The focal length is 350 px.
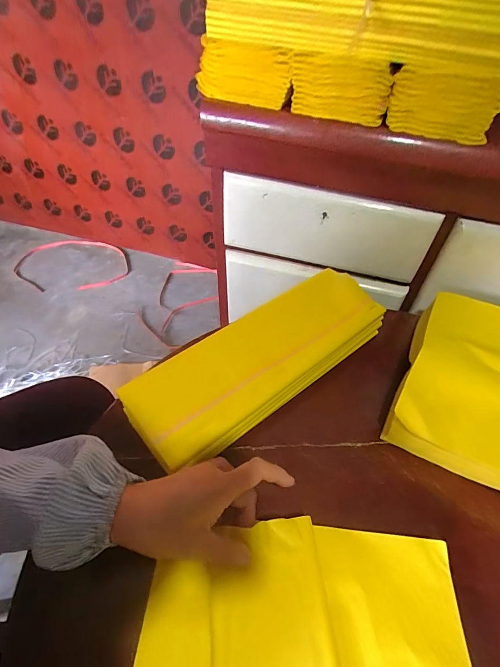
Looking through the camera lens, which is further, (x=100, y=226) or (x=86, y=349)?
(x=100, y=226)

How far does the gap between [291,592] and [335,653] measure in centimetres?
5.2

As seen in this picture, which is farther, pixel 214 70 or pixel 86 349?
pixel 86 349

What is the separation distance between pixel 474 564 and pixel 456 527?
1.40 inches

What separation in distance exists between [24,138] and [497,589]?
165.2cm

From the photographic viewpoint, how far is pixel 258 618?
26.5cm

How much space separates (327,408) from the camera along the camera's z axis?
0.441 m

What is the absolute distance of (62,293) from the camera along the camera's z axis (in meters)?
1.308

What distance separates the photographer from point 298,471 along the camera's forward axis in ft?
1.266

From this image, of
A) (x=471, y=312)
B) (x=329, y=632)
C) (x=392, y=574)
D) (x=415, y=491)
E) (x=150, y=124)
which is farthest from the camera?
(x=150, y=124)

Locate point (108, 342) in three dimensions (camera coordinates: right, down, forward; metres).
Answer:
(-0.460, 0.037, 1.134)

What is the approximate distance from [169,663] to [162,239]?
1351mm

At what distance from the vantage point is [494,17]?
14.33 inches

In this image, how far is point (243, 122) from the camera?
0.507 m

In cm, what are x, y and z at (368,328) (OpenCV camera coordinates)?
(16.8, -0.5, 49.4)

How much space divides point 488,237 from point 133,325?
3.408 ft

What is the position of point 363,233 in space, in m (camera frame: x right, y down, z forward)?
(0.181, -0.155, 0.567)

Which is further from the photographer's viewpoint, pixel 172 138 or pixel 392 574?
pixel 172 138

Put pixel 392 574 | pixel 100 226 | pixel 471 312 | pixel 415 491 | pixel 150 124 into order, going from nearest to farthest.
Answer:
pixel 392 574 → pixel 415 491 → pixel 471 312 → pixel 150 124 → pixel 100 226

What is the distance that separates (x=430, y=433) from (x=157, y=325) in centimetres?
101.3

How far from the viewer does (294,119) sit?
1.609 feet

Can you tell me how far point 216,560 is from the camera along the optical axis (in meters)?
0.276

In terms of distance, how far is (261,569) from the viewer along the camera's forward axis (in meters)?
0.285
